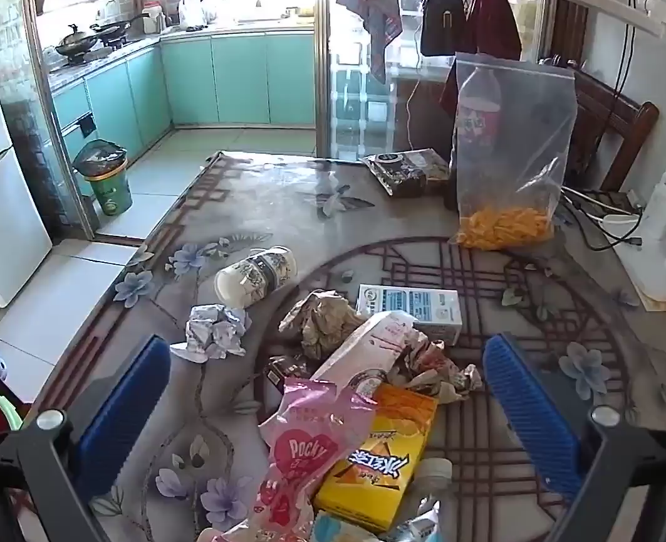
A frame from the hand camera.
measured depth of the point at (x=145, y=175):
219.7 centimeters
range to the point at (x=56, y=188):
154.4 centimeters
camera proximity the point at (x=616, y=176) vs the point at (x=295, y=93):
the point at (x=616, y=176)
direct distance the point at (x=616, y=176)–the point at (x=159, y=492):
91.7 centimeters
